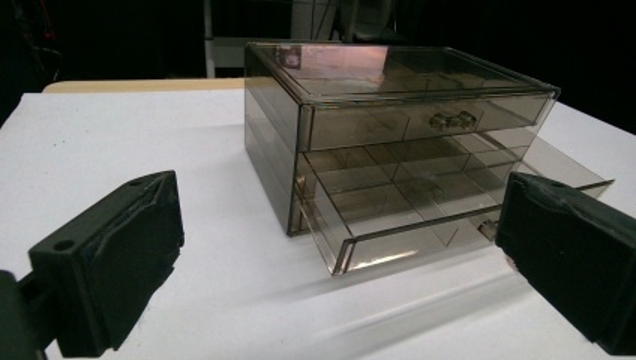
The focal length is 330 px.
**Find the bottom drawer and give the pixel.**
(x=420, y=225)

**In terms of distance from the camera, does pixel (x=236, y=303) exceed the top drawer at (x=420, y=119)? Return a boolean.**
False

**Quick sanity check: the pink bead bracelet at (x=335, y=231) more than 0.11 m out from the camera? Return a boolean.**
I can't see the pink bead bracelet here.

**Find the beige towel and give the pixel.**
This photo doesn't show any beige towel.

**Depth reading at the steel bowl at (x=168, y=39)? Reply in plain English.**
I don't see any steel bowl in this image.

